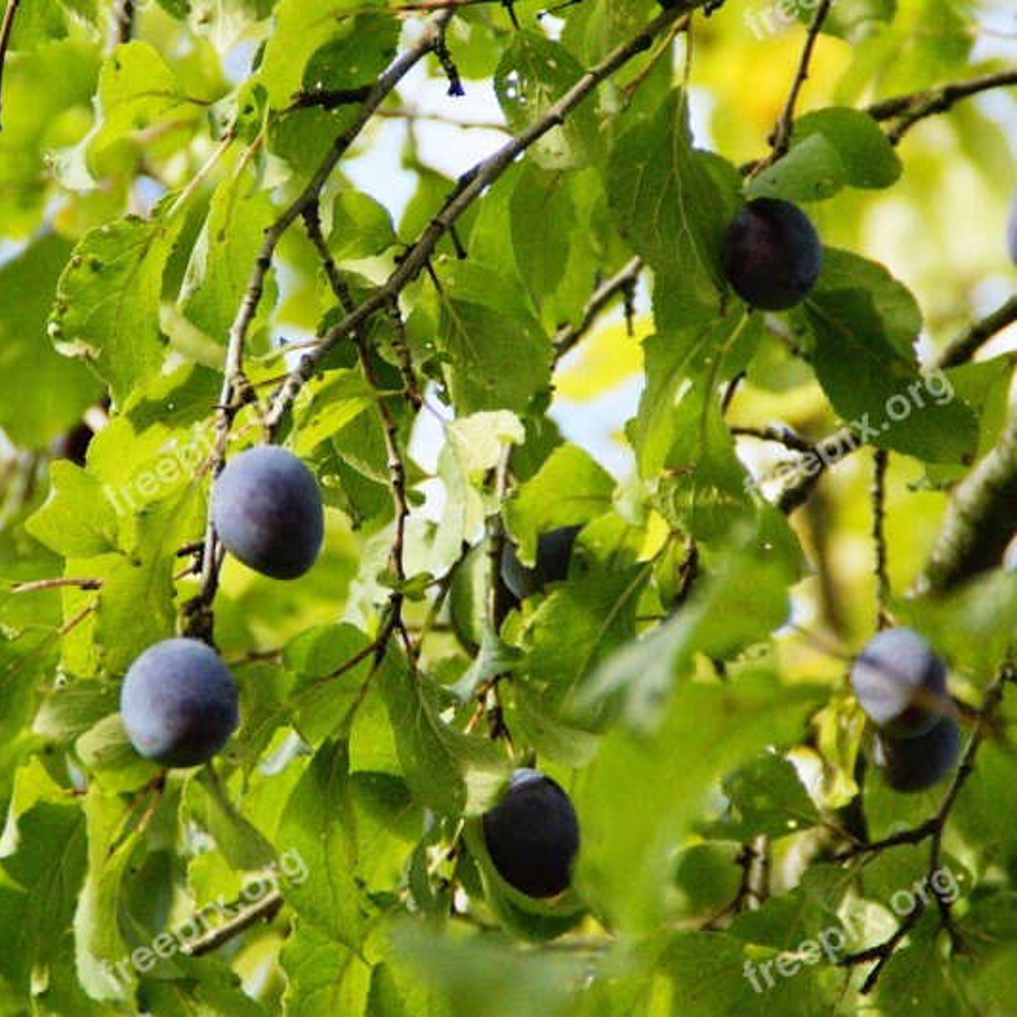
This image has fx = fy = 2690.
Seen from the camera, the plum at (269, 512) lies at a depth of 27 inches.
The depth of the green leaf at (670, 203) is 31 inches.
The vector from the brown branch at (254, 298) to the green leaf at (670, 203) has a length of 6 inches.
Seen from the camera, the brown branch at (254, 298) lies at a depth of 29 inches.
